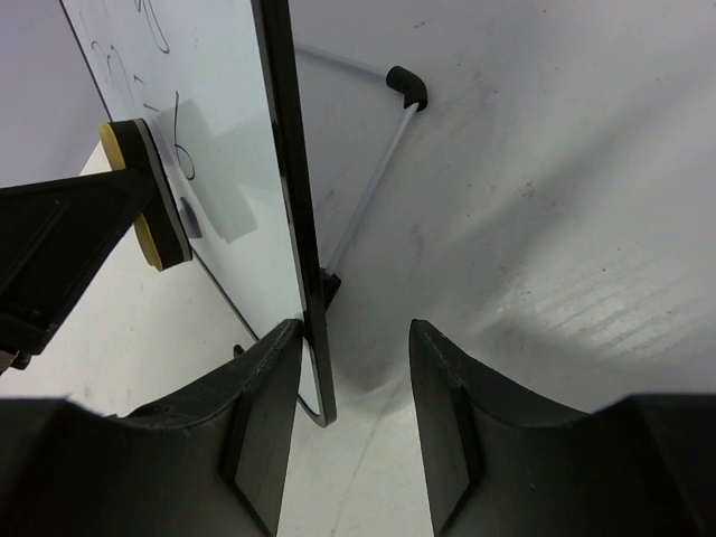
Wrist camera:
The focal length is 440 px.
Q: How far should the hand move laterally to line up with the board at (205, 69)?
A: 0.039 m left
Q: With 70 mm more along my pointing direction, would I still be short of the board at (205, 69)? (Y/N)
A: N
